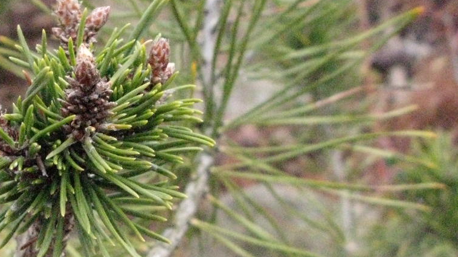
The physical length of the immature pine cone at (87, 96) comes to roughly 1.8 cm.
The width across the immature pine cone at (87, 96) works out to 0.9 cm.
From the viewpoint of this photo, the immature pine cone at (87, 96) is 19.7 cm away.
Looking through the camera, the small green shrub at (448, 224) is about 47.7 cm away.
